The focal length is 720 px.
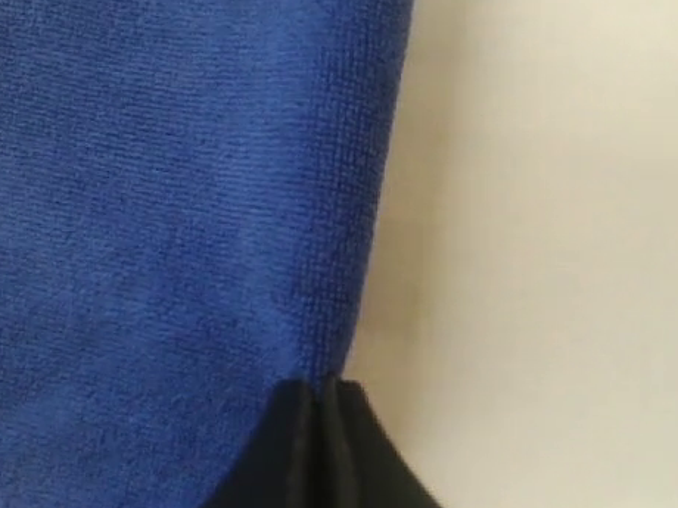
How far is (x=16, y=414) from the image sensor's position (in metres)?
0.141

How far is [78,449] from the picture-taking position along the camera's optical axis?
13.8 cm

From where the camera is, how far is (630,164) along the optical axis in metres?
0.152

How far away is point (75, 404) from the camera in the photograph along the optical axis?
0.461 ft

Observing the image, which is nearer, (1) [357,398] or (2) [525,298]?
(1) [357,398]

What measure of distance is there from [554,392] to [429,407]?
0.025 m

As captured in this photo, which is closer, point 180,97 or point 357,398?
point 357,398

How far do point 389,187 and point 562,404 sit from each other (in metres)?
0.055

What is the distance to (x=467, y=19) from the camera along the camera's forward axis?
154mm

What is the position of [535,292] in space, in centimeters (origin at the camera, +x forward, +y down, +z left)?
(15.0, 0.8, -4.0)

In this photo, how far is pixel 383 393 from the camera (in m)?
0.147

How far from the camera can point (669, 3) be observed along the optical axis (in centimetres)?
15.5

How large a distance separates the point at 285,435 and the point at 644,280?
89 mm

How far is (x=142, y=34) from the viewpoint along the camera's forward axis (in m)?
0.151

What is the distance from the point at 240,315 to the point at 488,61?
7.4 centimetres

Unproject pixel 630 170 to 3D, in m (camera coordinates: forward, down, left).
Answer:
(0.152, -0.017, -0.059)

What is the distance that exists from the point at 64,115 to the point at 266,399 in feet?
0.239

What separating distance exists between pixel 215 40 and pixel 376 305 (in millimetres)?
64

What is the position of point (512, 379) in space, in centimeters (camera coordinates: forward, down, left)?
(14.8, 2.5, -3.5)

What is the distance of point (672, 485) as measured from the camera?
14.7cm

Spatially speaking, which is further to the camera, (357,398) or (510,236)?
(510,236)
